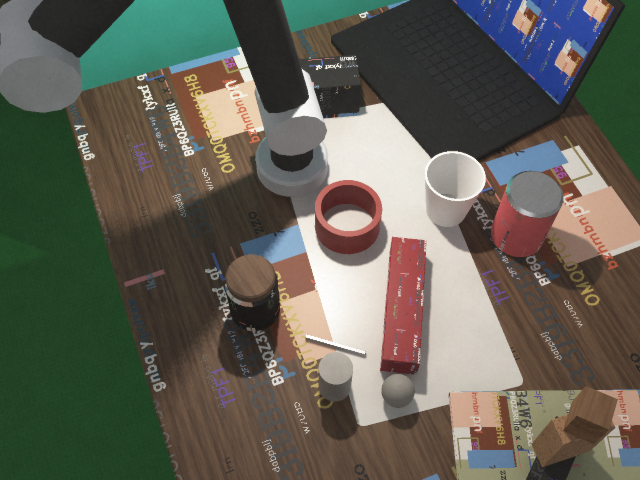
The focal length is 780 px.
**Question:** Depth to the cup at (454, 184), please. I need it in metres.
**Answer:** 1.11m.

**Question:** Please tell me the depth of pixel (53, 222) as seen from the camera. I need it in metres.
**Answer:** 2.09m.

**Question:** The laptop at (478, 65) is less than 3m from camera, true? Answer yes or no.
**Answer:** Yes.

